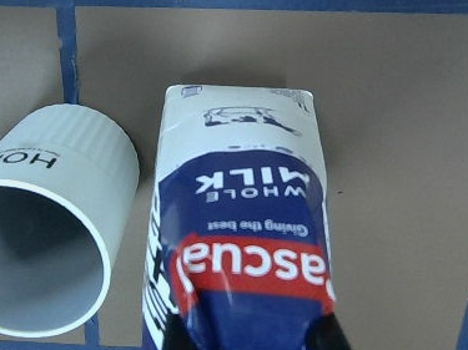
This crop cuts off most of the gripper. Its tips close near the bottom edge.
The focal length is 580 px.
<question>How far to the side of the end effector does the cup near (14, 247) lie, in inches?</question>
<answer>4.5 inches to the left</answer>
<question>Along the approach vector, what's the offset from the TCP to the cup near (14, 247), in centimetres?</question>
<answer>14.5 centimetres</answer>
